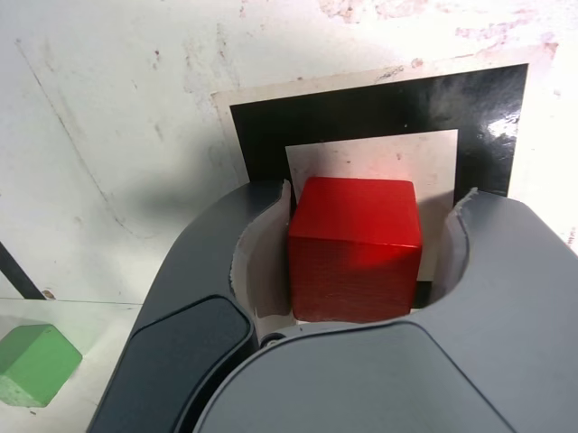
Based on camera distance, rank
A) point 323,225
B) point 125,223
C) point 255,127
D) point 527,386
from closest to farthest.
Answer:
point 527,386, point 323,225, point 255,127, point 125,223

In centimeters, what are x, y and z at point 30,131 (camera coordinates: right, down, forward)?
(-11.7, -3.9, 15.9)

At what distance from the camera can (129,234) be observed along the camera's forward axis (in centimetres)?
18.3

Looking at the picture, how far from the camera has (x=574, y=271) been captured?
0.236 feet

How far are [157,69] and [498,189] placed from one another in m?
0.133

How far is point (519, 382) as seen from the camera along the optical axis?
2.03 inches

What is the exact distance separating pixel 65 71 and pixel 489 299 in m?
0.162

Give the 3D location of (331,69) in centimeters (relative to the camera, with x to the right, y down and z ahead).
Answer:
(1.5, -4.9, 11.7)

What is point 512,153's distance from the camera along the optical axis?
0.120 metres

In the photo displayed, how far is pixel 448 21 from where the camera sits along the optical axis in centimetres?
10.3

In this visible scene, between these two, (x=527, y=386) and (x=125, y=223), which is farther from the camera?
(x=125, y=223)

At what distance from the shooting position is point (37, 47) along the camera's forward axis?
0.444 feet

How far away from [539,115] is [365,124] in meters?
0.054

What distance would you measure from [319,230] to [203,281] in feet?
0.143

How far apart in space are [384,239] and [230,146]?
2.84 inches

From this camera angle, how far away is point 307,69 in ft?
0.390

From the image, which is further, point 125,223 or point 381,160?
point 125,223

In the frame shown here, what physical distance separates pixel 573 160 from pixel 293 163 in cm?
9.6

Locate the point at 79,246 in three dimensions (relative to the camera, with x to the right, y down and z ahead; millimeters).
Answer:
(-117, 17, 198)

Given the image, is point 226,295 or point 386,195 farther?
point 386,195

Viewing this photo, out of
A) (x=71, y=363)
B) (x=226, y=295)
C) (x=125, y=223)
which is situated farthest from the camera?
(x=71, y=363)

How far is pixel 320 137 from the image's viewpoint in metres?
0.131

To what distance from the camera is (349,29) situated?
0.359 ft
